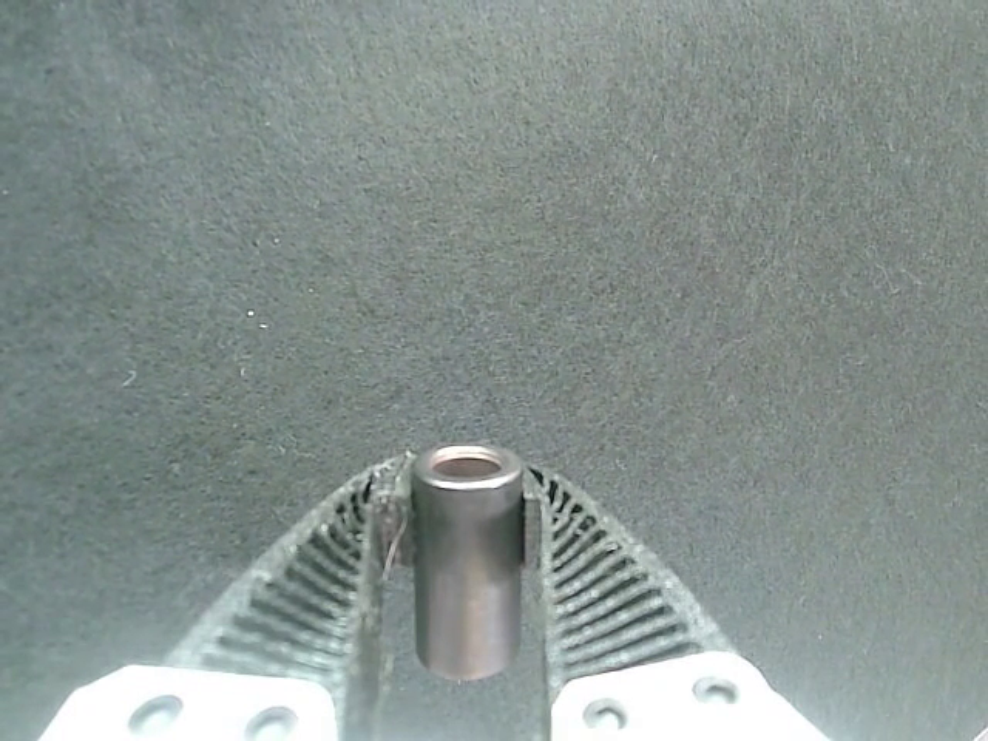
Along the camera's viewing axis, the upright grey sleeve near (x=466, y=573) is 12 cm out.
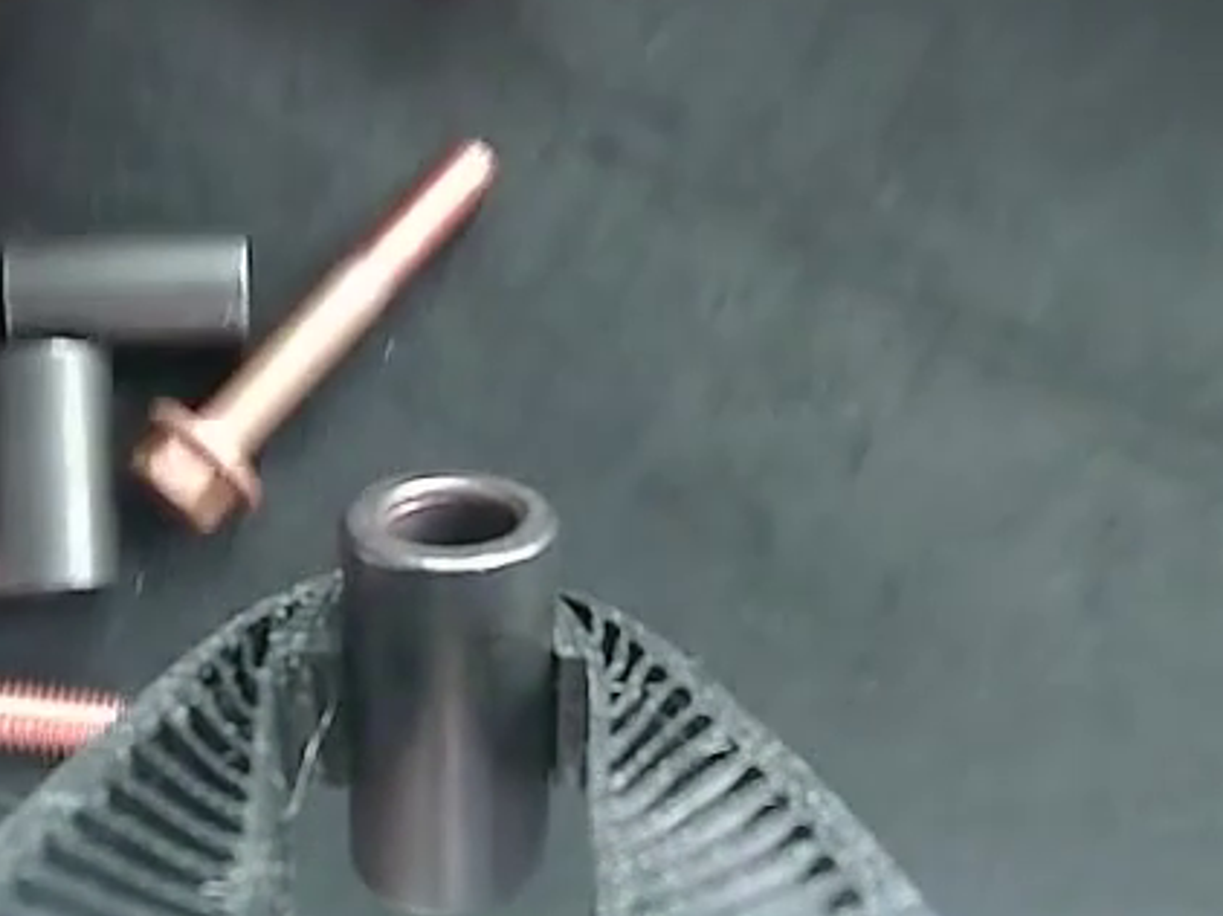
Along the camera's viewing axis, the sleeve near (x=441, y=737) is 11 cm out.
